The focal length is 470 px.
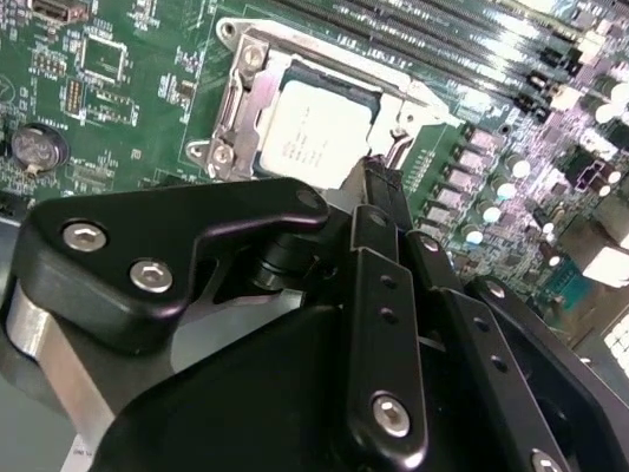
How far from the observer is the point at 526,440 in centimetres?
6.8

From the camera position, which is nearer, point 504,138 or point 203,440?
point 203,440

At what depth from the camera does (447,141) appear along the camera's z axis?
206 millimetres

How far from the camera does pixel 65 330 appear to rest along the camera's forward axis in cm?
7.1

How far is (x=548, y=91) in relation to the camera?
179mm

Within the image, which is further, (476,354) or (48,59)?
(48,59)

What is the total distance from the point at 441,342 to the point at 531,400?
19 millimetres

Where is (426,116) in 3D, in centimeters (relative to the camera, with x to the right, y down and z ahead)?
(4.9, -5.2, 19.9)

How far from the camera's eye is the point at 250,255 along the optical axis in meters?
0.11

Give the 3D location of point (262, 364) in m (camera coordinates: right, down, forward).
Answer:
(-0.008, 0.020, 0.073)

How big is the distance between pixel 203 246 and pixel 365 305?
32mm

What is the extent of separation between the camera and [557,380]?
0.10 metres

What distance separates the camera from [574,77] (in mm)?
171

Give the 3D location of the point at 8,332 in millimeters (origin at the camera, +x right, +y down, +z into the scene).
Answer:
(-50, 16, 79)

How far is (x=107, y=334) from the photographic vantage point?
0.07 m

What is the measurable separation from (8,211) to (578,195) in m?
0.28

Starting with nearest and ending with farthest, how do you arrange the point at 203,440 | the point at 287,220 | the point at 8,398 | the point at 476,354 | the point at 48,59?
the point at 203,440 < the point at 476,354 < the point at 287,220 < the point at 8,398 < the point at 48,59

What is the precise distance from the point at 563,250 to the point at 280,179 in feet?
0.59

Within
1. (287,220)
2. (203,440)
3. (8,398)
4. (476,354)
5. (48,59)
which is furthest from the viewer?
(48,59)

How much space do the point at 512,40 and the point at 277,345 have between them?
16.4 cm

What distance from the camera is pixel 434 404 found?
0.260 ft

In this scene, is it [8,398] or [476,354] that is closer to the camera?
[476,354]

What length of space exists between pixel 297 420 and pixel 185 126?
16.7cm
